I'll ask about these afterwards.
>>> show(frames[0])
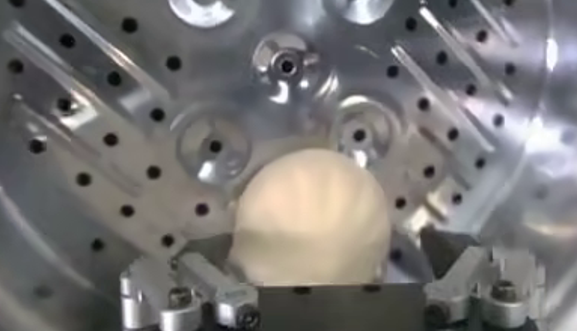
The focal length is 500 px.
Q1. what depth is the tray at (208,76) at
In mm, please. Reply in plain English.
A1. The camera's distance to the tray at (208,76) comes out to 227 mm.

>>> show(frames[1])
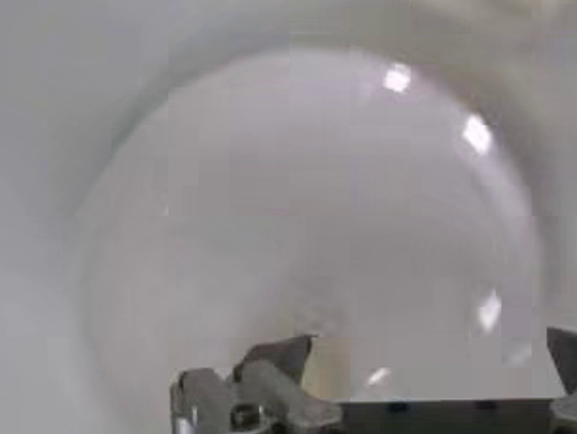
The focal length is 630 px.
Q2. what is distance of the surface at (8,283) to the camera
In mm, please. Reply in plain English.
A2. The scene depth at the surface at (8,283) is 453 mm.

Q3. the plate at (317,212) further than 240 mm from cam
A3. yep

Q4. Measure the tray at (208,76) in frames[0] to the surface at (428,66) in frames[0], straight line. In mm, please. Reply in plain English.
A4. The estimated distance from the surface at (428,66) in frames[0] to the tray at (208,76) in frames[0] is 106 mm.

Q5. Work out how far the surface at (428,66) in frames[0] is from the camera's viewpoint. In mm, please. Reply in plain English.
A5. The surface at (428,66) in frames[0] lies at roughly 240 mm from the camera.

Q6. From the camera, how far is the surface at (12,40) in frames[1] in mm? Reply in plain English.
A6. The surface at (12,40) in frames[1] appears at a camera distance of 449 mm.

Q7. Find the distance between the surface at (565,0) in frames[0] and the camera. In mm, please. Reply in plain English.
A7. Seen from the camera, the surface at (565,0) in frames[0] lies at a depth of 230 mm.

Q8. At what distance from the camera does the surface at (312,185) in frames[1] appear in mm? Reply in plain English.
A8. The picture puts the surface at (312,185) in frames[1] at a depth of 439 mm.

